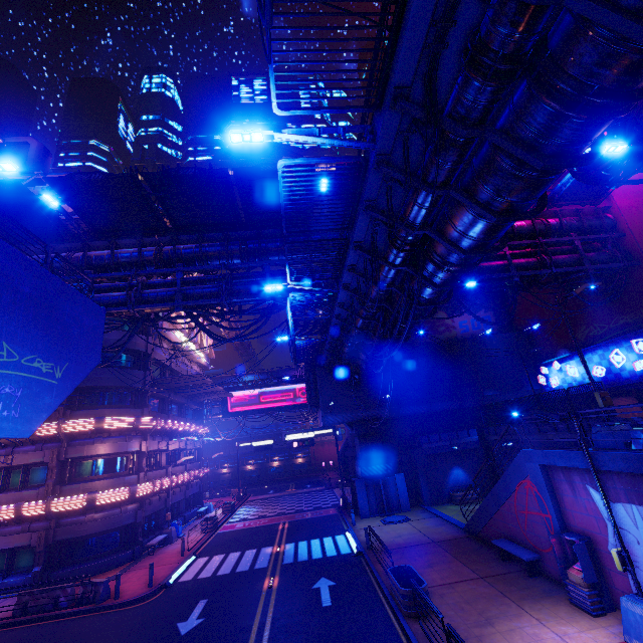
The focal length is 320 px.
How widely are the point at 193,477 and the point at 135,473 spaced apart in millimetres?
10759

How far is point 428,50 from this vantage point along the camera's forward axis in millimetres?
5621

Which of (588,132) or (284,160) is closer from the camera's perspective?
(588,132)

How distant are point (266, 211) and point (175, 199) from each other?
16.1 feet

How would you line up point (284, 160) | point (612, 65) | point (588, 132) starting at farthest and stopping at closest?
point (284, 160) > point (588, 132) > point (612, 65)

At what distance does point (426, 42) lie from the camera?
5500mm

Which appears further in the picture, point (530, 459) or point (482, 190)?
point (530, 459)

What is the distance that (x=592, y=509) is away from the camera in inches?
418

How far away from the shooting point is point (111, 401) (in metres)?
24.1

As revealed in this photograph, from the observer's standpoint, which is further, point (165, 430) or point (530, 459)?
point (165, 430)

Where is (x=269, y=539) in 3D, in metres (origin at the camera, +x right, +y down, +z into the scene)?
(-3.78, 15.88, 23.47)

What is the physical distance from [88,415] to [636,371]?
36.8 meters

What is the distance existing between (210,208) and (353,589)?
20.1 meters

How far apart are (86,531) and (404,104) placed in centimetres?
2782

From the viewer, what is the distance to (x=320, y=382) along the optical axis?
92.2ft

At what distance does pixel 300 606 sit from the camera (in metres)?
13.2

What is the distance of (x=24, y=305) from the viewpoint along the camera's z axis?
1116 centimetres

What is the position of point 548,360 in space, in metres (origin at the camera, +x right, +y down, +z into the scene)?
(20.35, 3.47, 28.88)

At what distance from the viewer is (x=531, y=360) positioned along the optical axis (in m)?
30.0

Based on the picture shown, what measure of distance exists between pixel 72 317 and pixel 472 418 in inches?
1226

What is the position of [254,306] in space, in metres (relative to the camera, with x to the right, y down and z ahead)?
(-3.94, -0.86, 18.95)

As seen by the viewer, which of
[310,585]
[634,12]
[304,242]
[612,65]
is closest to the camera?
[634,12]

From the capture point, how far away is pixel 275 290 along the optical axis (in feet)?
61.7
